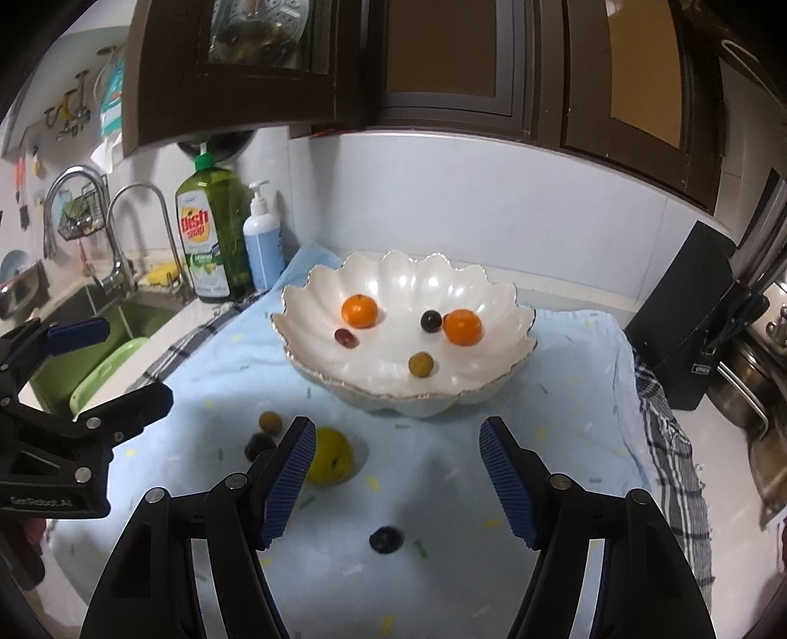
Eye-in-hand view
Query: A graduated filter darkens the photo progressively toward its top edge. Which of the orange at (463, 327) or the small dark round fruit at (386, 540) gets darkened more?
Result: The orange
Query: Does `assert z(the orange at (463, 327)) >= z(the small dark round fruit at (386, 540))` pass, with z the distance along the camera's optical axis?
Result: Yes
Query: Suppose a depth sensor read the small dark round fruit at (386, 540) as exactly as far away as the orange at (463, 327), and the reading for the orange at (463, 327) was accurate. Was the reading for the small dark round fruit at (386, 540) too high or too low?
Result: Too high
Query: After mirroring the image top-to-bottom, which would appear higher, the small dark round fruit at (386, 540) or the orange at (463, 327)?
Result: The small dark round fruit
